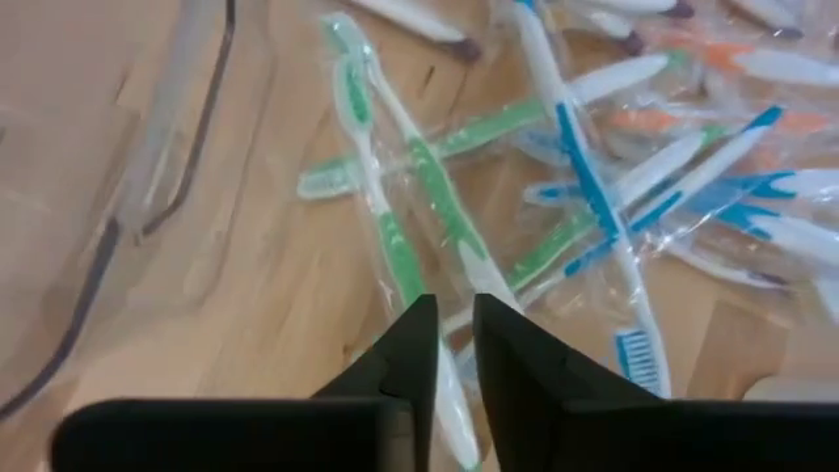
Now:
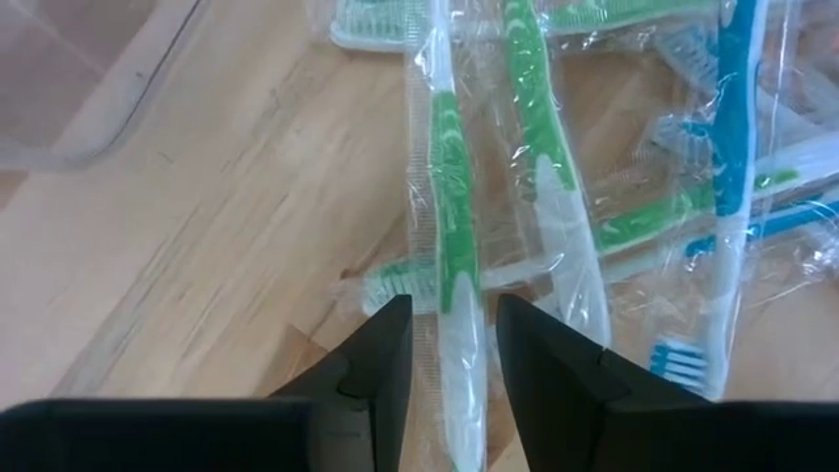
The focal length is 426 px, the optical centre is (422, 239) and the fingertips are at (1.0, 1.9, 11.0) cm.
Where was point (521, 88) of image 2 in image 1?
[434, 198]
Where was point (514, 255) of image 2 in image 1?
[458, 308]
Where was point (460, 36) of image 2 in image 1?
[384, 174]
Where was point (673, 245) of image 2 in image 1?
[558, 270]
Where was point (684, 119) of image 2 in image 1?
[546, 185]
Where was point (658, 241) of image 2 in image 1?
[549, 269]
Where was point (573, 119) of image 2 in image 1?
[472, 209]
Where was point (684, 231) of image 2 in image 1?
[563, 258]
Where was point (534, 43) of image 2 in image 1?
[434, 166]
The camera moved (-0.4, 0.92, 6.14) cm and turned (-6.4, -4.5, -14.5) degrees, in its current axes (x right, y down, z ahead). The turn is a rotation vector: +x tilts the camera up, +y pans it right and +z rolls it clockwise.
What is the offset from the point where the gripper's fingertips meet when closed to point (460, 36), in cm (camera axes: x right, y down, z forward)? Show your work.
Same point in image 1: (384, 174)
Lens distortion: small
With the camera's turn undone = (384, 174) rotated by (6.4, 4.5, 14.5) degrees = (441, 122)
Disparity in y = 122 − 36 = 86 px
Pixels from centre = 122 − 239 = -117 px
Depth = (focal length × move down − pixels from centre × move ahead) ÷ disparity = (426 × 0.92 − (-117) × 6.14) ÷ 86 = (391.92 − (-718.38)) ÷ 86 = 1110.3 ÷ 86 = 12.9 cm
Right of the camera = (x − centre x) × depth ÷ focal length = (460 − 422) × 12.9 ÷ 426 = 1.2 cm
Down from the camera = (y − centre y) × depth ÷ focal length = (36 − 239) × 12.9 ÷ 426 = -6.1 cm
Offset = (right, down, depth) − fingertips = (1.2, -6.1, 12.9) − (1.0, 1.9, 11.0) = (0.2, -8.0, 1.9) cm
Between the fingers? no
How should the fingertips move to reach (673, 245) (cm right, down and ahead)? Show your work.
Same point in image 1: (558, 270)
Lens distortion: small
With the camera's turn undone = (558, 270) rotated by (6.4, 4.5, 14.5) degrees = (588, 261)
Disparity in x = 588 − 673 = -85 px
Pixels from centre = 588 − 422 = 166 px
Depth = (focal length × move right − pixels from centre × move ahead) ÷ disparity = (426 × (-0.4) − 166 × 6.14) ÷ (-85) = (-170.4 − 1019.24) ÷ (-85) = -1189.64 ÷ (-85) = 14.0 cm
Right of the camera = (x − centre x) × depth ÷ focal length = (673 − 422) × 14.0 ÷ 426 = 8.2 cm
Down from the camera = (y − centre y) × depth ÷ focal length = (245 − 239) × 14.0 ÷ 426 = 0.2 cm
Offset = (right, down, depth) − fingertips = (8.2, 0.2, 14.0) − (1.0, 1.9, 11.0) = (7.2, -1.7, 3.0) cm
Between the fingers? no
